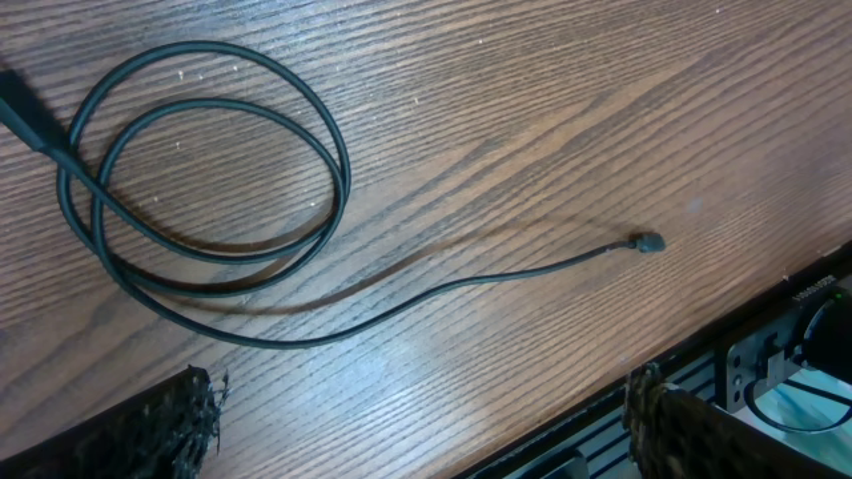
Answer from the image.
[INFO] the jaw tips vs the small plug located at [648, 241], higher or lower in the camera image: lower
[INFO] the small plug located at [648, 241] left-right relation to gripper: right
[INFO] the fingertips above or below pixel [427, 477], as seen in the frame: above
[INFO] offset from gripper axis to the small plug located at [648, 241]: right: 144 millimeters / down: 52 millimeters
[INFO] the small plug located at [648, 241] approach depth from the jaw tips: 180 millimeters
